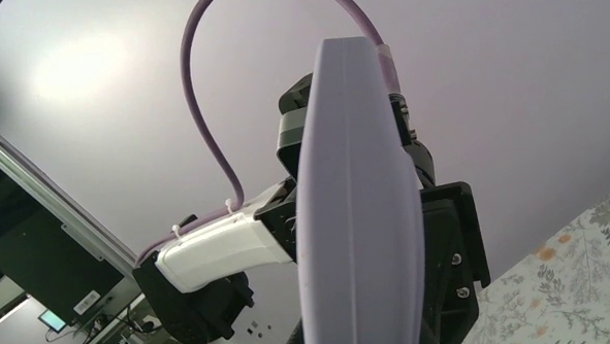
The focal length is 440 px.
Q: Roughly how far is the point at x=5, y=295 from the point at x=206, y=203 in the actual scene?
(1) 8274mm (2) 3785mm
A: 2
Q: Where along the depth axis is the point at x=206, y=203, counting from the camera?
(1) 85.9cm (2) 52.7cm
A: 1
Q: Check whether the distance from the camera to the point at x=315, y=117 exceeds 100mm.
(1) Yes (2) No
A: 2
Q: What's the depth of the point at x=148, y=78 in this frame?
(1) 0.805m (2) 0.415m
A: 1
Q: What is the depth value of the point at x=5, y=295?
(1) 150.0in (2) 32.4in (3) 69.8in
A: 1
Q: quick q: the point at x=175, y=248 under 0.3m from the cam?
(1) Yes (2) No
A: 2
